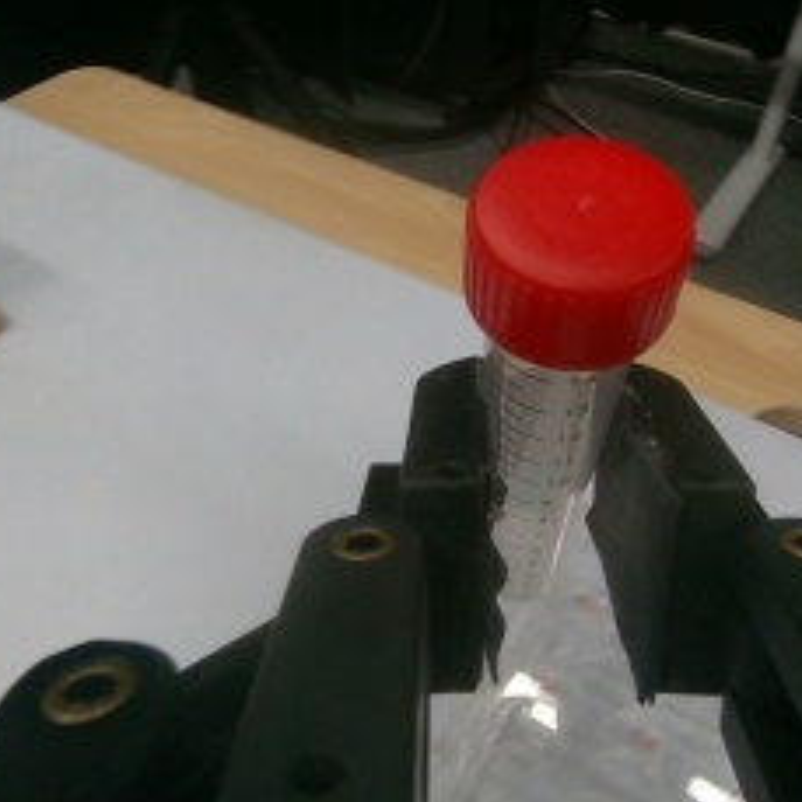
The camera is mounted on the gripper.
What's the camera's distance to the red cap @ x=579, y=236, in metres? Approximately 0.054 metres.
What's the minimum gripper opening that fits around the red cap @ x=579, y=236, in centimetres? Approximately 1.6 centimetres.
